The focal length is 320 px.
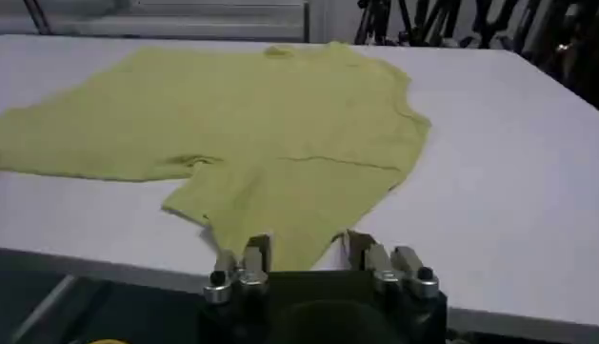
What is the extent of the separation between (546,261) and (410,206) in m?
0.098

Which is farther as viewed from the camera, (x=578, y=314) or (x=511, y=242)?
(x=511, y=242)

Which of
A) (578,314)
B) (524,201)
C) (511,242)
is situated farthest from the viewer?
(524,201)

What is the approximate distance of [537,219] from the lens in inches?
9.68

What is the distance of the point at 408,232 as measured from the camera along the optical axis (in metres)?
0.239

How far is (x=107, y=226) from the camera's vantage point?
24.5cm

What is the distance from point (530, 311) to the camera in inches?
7.43

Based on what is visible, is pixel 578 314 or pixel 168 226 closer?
pixel 578 314

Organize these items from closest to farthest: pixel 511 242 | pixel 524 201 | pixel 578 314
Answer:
pixel 578 314 < pixel 511 242 < pixel 524 201

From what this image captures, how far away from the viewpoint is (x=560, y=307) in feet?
0.624

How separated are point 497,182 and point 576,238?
7.1 centimetres

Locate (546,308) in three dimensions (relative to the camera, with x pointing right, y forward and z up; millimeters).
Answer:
(153, 190, -84)

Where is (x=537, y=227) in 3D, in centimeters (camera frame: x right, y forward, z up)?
(18.5, 24.0, -4.3)

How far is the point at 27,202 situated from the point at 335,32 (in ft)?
5.015

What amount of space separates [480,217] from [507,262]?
0.139 feet

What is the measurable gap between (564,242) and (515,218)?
0.111 ft

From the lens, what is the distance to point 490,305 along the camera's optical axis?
0.631 feet

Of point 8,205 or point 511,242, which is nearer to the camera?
point 511,242

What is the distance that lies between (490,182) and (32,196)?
15.95 inches

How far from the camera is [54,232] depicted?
24.1 cm

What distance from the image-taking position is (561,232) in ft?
0.770

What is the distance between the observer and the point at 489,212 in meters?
0.254

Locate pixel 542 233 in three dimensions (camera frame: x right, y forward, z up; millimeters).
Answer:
(185, 234, -47)
